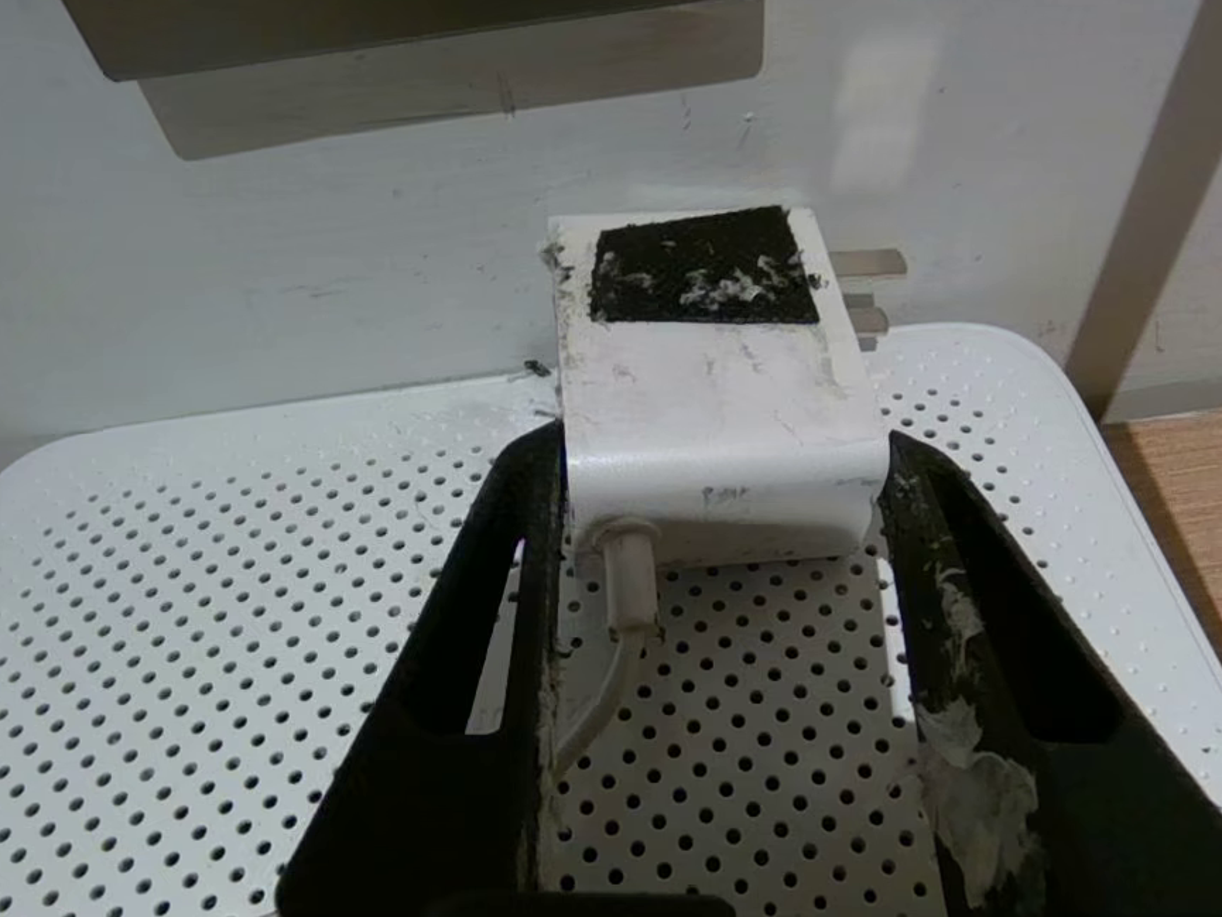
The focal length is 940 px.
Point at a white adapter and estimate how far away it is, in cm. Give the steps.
Location: (667, 466)
Opposite edges: (562, 396), (865, 373)
Apparent span = sqrt((865 - 562)^2 + (396 - 373)^2) = 304 px
True span: about 4.6 cm
Distance from the camera = focal length * true span / apparent span = 940 * 4.6 / 304 = 14.2 cm
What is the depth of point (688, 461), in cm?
13.4
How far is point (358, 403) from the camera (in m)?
0.181
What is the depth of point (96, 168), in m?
0.140
